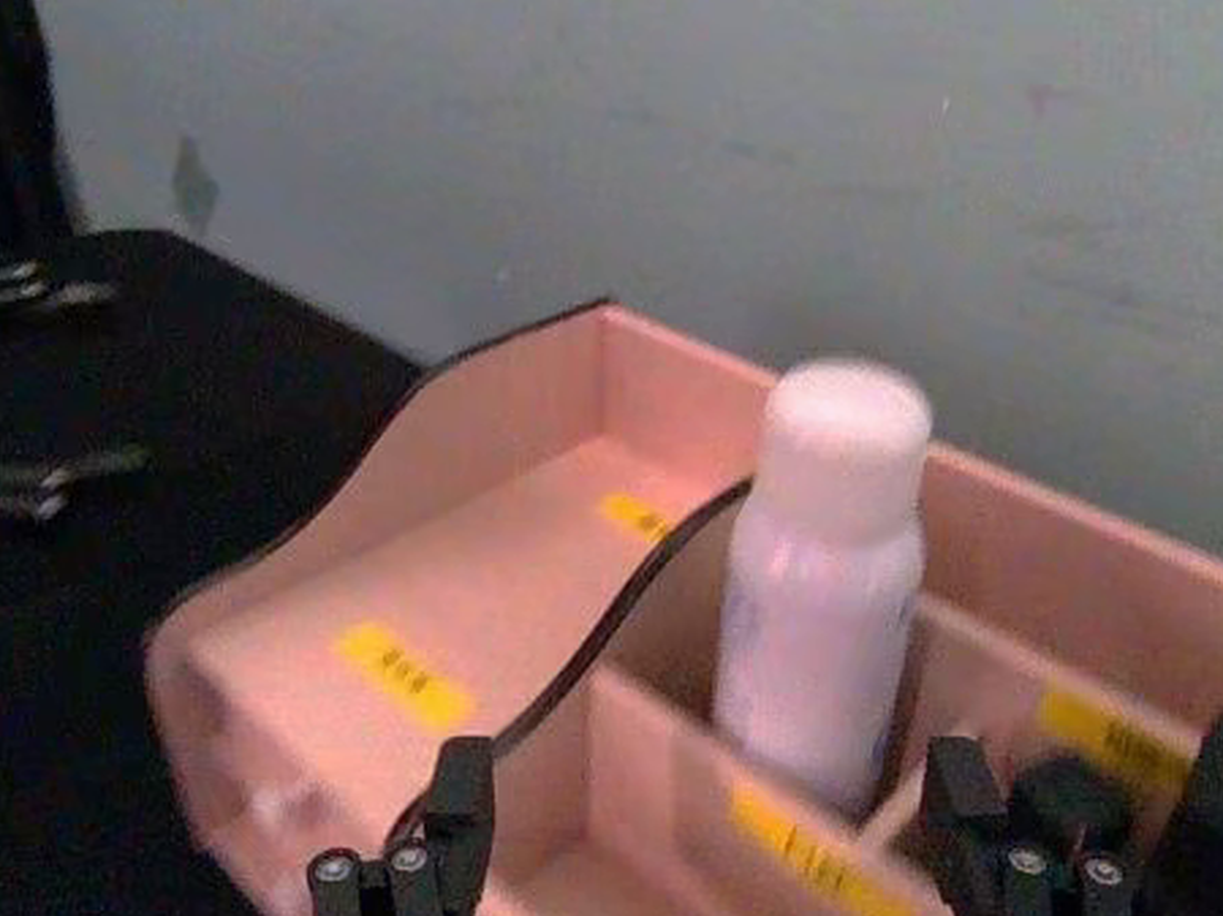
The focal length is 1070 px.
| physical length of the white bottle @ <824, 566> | 99 mm |
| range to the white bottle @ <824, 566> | 229 mm |
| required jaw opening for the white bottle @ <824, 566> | 40 mm |
